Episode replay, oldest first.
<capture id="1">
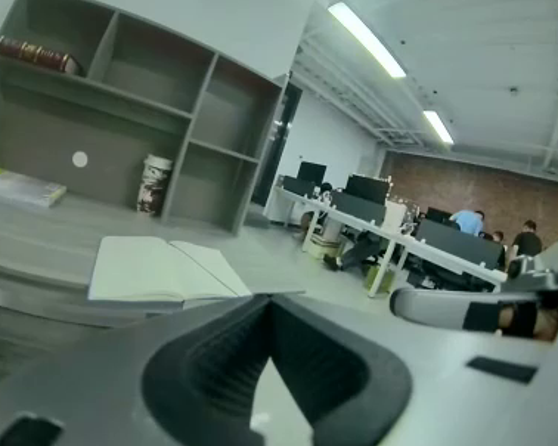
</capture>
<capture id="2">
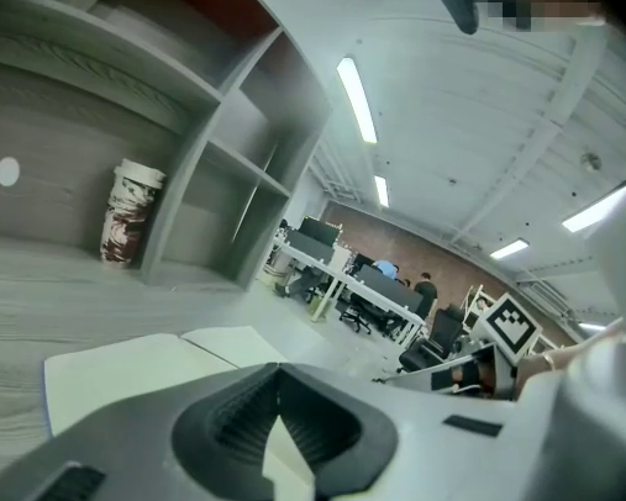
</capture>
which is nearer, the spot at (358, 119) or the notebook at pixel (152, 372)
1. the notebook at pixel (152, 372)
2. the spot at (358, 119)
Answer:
1
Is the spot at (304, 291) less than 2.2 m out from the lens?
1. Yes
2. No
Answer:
2
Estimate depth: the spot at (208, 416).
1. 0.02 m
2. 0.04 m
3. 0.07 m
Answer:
2
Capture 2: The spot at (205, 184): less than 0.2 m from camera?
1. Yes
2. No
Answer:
2
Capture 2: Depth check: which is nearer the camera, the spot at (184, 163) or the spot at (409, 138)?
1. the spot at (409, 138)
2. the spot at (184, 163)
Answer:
2
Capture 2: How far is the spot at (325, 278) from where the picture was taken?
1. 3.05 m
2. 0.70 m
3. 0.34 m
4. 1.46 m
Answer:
1
